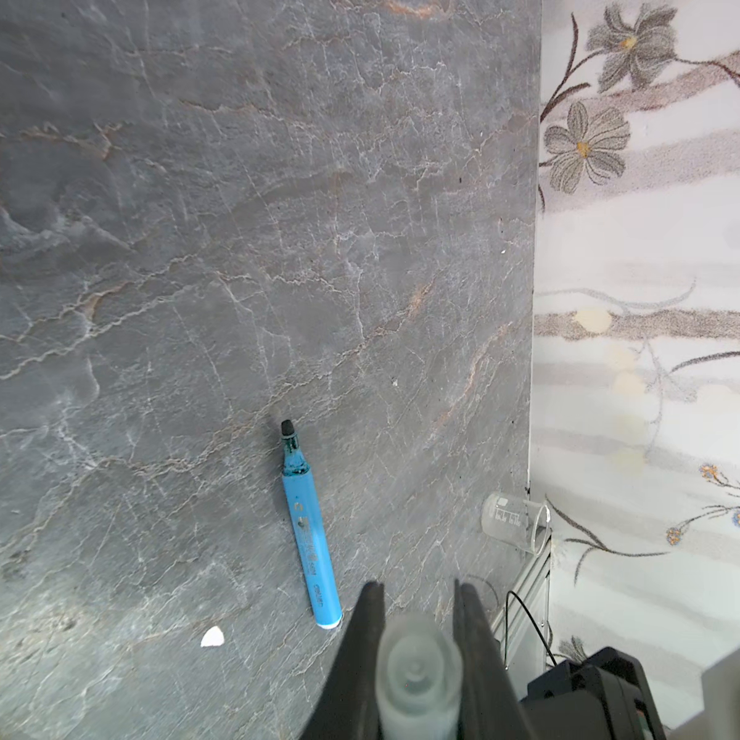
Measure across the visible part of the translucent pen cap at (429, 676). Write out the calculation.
True span ≈ 1.4 cm
Edge pixels: (375, 676), (462, 676)
Span in pixels = 462 - 375 = 87 px
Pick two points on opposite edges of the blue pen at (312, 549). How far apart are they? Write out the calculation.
True span ≈ 11.9 cm
Edge pixels: (285, 420), (330, 629)
Span in pixels = √((330 - 285)² + (629 - 420)²) = 214 px
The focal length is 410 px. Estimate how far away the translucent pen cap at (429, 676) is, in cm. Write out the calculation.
Distance from the camera = focal length · true span / span in pixels = 410 · 1.4 / 87 = 6.6 cm
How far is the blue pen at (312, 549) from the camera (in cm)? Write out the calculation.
Distance from the camera = focal length · true span / span in pixels = 410 · 11.9 / 214 = 22.8 cm
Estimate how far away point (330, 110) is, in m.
0.218
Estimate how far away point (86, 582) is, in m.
0.146
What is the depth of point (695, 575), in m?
0.553
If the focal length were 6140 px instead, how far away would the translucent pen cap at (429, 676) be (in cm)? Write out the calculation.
Distance from the camera = focal length · true span / span in pixels = 6140 · 1.4 / 87 = 98.8 cm
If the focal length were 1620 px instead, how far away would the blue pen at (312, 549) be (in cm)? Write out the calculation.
Distance from the camera = focal length · true span / span in pixels = 1620 · 11.9 / 214 = 90.1 cm
